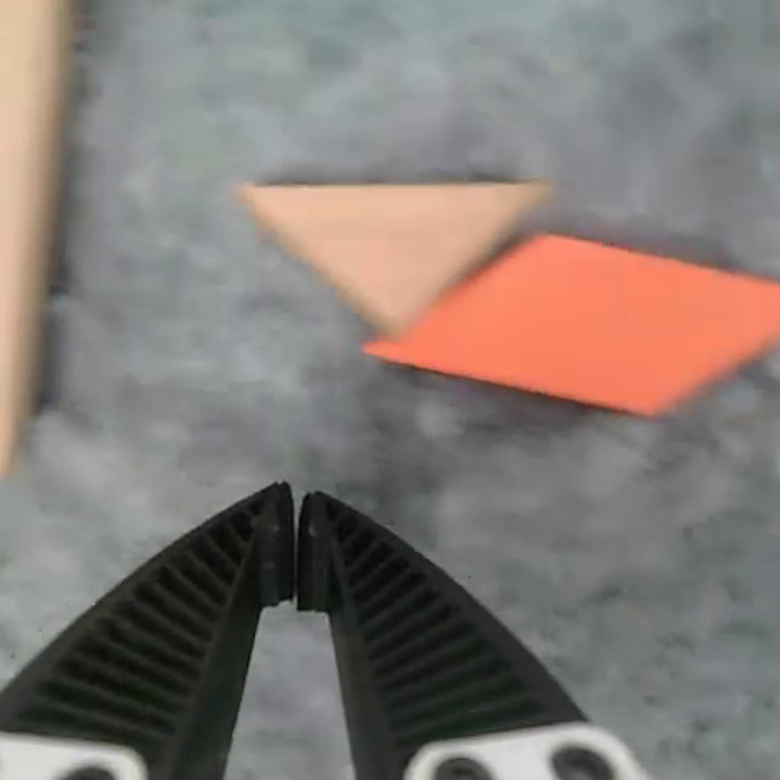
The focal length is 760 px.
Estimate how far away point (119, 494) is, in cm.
13.5
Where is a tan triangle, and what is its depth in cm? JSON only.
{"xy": [394, 235], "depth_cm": 11.8}
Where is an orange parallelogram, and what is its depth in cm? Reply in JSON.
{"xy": [602, 317], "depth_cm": 12.3}
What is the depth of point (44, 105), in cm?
11.7
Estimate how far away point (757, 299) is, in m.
0.124
